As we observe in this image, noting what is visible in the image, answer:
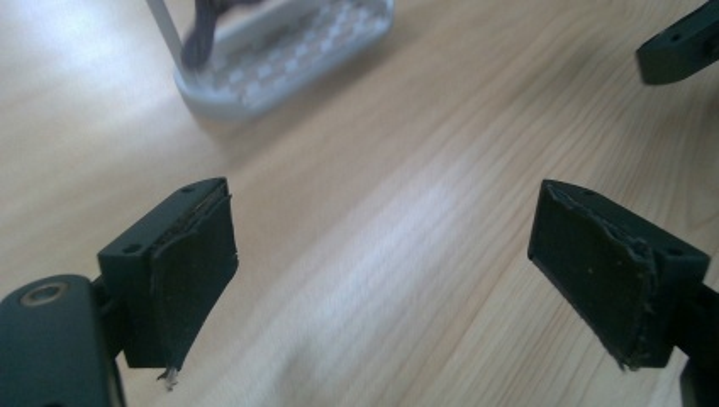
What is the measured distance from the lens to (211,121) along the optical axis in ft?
0.721

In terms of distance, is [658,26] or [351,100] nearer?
[351,100]

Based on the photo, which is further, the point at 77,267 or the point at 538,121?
the point at 538,121

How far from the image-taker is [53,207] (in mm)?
185

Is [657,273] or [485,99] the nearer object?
[657,273]

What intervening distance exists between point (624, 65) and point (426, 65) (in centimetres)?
14.1

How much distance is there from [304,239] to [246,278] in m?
0.032

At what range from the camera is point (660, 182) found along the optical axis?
0.657 feet

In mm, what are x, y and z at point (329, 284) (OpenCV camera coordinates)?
(-13, 36, 165)

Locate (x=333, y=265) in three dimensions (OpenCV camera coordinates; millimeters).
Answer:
(-12, 28, 171)

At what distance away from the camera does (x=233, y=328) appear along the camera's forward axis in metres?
0.155

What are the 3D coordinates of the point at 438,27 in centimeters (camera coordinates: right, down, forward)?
(5.9, -13.3, 27.7)

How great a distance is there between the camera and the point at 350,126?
0.219 metres

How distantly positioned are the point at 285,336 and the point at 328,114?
0.132m

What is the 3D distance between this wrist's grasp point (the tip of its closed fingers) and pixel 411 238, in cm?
7.1

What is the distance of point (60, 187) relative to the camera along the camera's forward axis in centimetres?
19.2

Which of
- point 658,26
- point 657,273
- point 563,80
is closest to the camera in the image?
point 657,273

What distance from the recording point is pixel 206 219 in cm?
8.4

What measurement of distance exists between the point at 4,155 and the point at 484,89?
285mm

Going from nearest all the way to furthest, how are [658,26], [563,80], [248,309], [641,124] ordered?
[248,309] → [641,124] → [563,80] → [658,26]

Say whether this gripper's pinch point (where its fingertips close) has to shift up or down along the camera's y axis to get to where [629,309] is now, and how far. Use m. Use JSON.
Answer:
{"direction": "down", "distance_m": 0.018}

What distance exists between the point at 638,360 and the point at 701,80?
27.7cm

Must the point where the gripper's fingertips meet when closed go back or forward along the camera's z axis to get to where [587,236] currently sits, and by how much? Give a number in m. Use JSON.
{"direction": "back", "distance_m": 0.032}

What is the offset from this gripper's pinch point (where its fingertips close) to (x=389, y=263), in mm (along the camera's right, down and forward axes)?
(4, 26, 60)

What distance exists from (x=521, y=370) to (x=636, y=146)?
156 mm

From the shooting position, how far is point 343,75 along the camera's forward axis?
245 millimetres

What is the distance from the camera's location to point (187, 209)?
3.19 inches
